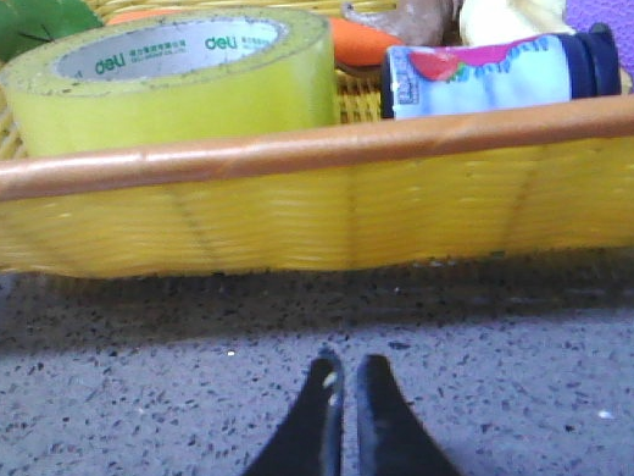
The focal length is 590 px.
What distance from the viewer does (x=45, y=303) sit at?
0.203m

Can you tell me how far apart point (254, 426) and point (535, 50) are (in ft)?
0.505

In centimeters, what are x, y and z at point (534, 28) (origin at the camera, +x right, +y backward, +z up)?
(9.4, -25.4, 9.0)

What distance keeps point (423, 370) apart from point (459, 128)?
0.072 metres

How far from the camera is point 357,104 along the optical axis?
0.294 metres

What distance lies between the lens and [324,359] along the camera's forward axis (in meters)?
0.109

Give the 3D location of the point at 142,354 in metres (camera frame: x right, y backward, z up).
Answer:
(-0.052, -0.181, -0.035)

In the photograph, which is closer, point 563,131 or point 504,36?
point 563,131

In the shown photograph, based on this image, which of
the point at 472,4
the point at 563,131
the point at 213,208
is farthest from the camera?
the point at 472,4

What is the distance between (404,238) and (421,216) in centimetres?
1.3

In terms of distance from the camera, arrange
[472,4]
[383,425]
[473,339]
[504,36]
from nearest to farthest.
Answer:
[383,425], [473,339], [504,36], [472,4]

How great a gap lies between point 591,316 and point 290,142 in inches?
4.27

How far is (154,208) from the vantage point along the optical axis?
14.8cm

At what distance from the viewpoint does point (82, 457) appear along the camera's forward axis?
15.6 cm

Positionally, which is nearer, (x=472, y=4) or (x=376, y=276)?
(x=376, y=276)

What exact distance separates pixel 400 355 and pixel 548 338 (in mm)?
43

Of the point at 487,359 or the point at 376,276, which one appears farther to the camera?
the point at 376,276

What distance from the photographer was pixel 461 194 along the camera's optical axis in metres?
0.150

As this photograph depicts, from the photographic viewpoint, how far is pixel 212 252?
0.174m

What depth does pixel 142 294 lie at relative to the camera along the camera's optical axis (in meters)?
0.202

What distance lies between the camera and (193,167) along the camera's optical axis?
13.3 cm

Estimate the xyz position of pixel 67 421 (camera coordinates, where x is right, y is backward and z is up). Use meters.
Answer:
(-0.067, -0.165, -0.049)

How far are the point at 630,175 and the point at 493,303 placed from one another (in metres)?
0.058
